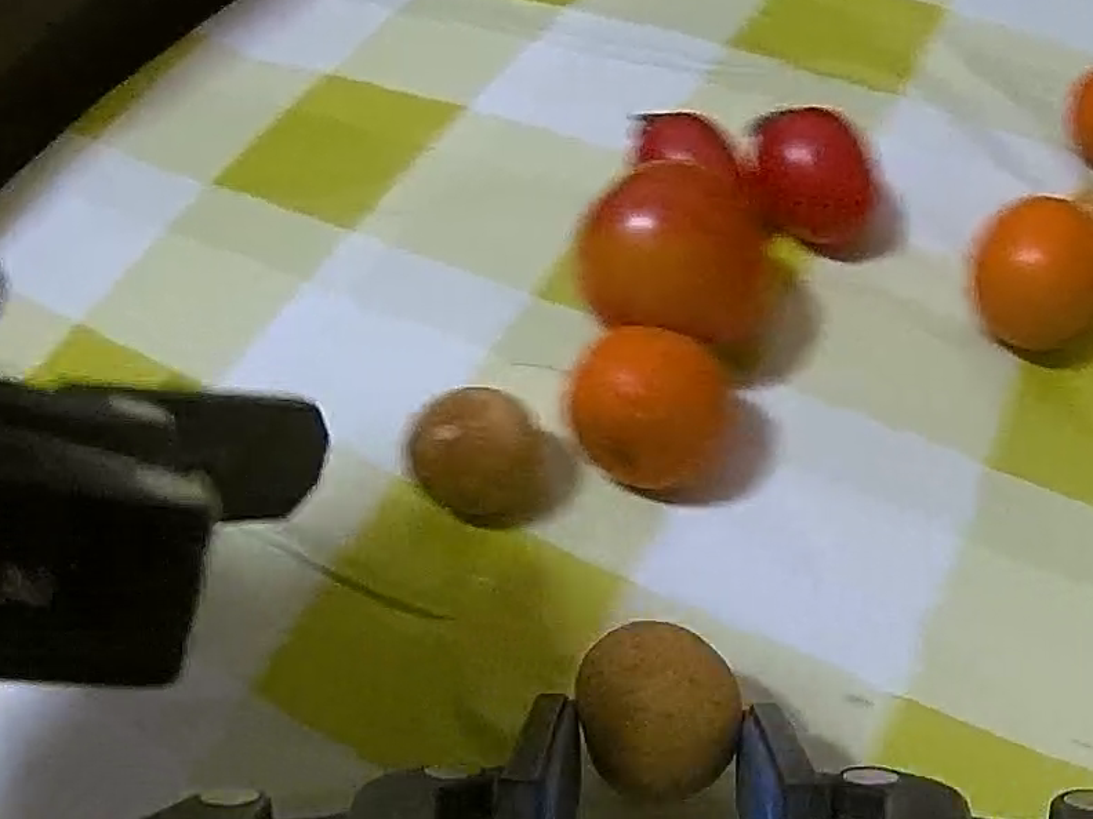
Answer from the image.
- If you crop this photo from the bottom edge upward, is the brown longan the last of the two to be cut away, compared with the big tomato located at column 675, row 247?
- No.
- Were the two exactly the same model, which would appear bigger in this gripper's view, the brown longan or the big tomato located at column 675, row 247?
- The brown longan.
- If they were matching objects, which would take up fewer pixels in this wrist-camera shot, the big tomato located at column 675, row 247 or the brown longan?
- The big tomato.
